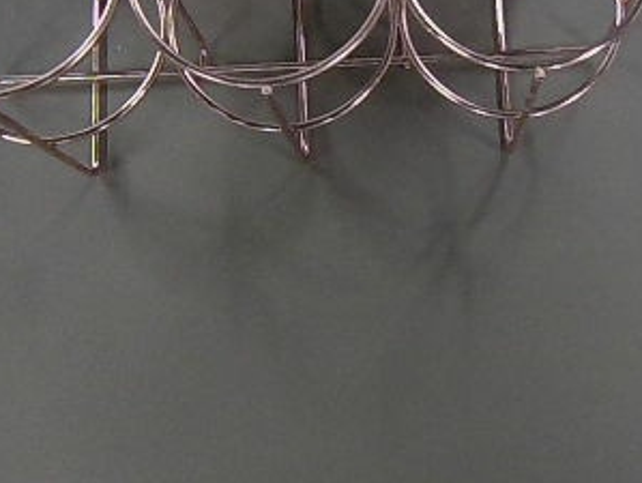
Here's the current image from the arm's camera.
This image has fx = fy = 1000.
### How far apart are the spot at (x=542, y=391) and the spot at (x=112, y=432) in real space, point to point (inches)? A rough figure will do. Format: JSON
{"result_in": 7}

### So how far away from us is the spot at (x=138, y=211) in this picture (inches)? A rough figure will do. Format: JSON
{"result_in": 17}

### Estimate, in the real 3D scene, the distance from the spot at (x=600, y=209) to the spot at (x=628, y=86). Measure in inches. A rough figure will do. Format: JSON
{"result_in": 2}

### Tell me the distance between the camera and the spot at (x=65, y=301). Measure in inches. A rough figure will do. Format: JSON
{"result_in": 17}

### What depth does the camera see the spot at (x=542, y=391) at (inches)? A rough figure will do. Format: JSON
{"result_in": 16}

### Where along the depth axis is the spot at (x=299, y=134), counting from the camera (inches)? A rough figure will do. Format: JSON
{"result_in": 17}

